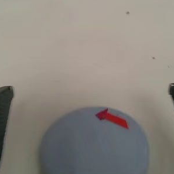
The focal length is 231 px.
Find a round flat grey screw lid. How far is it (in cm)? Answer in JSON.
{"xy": [95, 157], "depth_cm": 9.0}
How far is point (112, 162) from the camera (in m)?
0.088
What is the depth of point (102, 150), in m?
0.092
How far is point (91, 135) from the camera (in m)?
0.097
